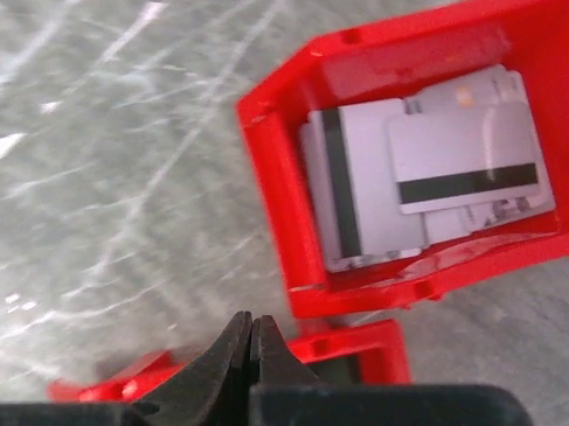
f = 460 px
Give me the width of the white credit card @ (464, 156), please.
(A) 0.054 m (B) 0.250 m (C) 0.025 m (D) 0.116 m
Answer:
A
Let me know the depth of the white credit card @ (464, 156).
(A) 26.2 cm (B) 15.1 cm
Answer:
A
